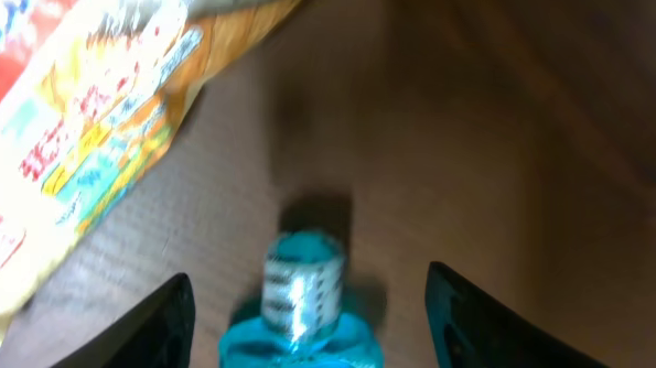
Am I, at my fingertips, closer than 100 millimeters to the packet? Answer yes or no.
Yes.
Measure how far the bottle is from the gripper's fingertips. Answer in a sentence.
The gap is 50 millimeters.
